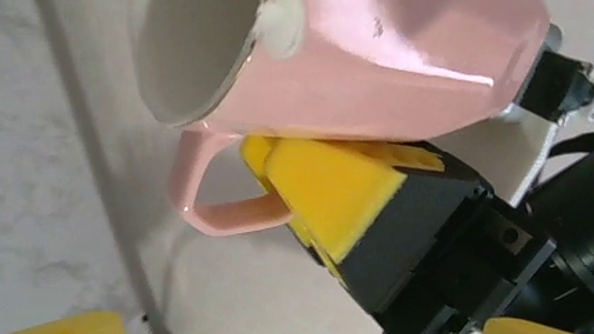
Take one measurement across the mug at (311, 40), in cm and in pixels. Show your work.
Real size ≈ 12.4 cm
Edge pixels: (133, 40), (542, 40)
Size in the image = 542 − 133 = 409 px
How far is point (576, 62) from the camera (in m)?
0.198
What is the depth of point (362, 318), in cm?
73.7
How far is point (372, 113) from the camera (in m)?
0.149
